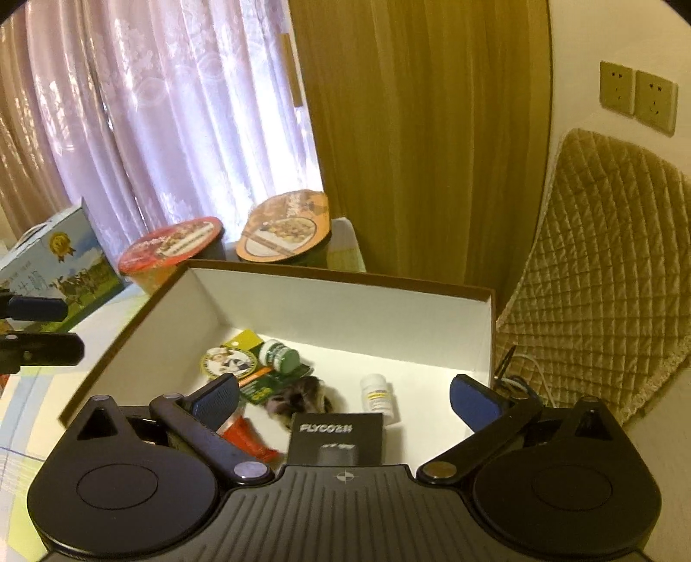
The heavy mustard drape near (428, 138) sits 521 millimetres from the camera.
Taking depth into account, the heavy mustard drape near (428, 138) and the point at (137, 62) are 1243 millimetres apart.
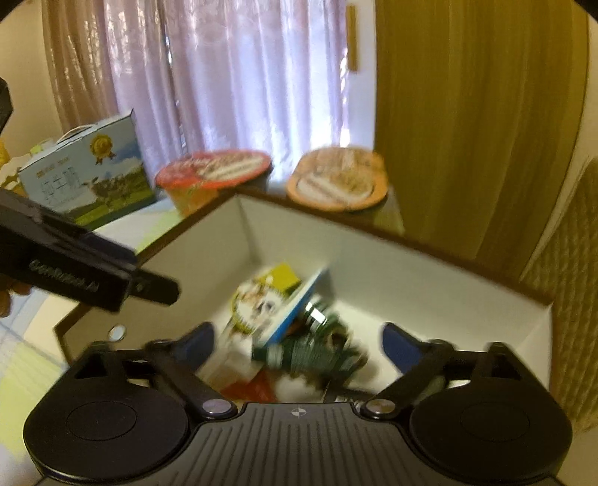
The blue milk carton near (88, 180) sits 415 millimetres from the camera.
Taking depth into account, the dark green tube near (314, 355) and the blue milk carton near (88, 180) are 521 millimetres apart.
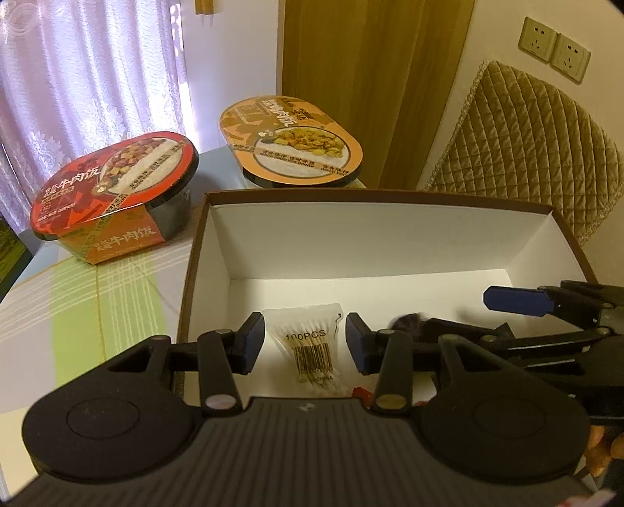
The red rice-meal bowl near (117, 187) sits 232 millimetres from the camera.
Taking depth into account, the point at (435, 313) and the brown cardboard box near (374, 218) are 129 millimetres apart.
